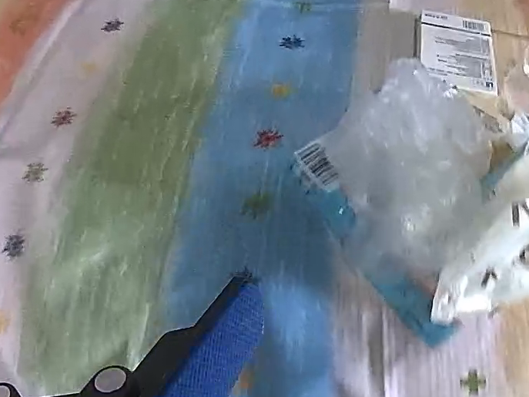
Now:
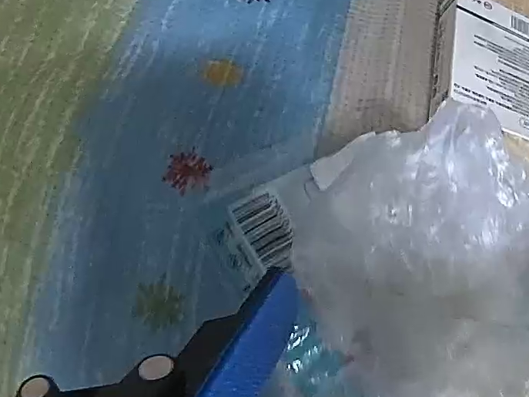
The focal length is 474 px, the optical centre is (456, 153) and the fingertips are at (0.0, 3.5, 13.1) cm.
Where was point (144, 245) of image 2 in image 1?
[246, 178]
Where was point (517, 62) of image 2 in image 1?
[468, 48]
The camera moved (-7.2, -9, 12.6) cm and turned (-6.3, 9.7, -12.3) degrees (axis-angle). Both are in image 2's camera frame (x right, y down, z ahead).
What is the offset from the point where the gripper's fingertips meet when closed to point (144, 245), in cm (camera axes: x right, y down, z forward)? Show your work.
Match in image 1: (246, 178)
Lens distortion: too large to triangulate
Estimated depth ≈ 15.9 cm
Right of the camera ≈ -12.6 cm
Down from the camera ≈ 3.7 cm
Offset = (right, down, depth) - fingertips = (-12.6, 3.7, 15.9) - (0.0, 3.5, 13.1) = (-12.6, 0.2, 2.8) cm
Is that point where the fingertips would close? no
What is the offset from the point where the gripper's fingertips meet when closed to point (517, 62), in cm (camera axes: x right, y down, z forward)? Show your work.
Match in image 1: (468, 48)
Lens distortion: small
Without the rotation = (468, 48) rotated by (6.3, -9.7, 12.3) degrees = (416, -12)
Shift in x = 416 - 517 = -101 px
Pixels from centre = 416 - 456 = -40 px
Depth = (focal length * move right - pixels from centre * move ahead) / shift = (474 * (-7.2) - (-40) * 12.6) / (-101) = (-3412.8 - (-504)) / (-101) = -2908.8 / (-101) = 28.8 cm
Right of the camera = (x - centre x) * depth / focal length = (517 - 456) * 28.8 / 474 = 3.7 cm
Down from the camera = (y - centre y) * depth / focal length = (62 - 153) * 28.8 / 474 = -5.5 cm
Offset = (right, down, depth) - fingertips = (3.7, -5.5, 28.8) - (0.0, 3.5, 13.1) = (3.7, -9.0, 15.7) cm
Is that point where the fingertips would close? no
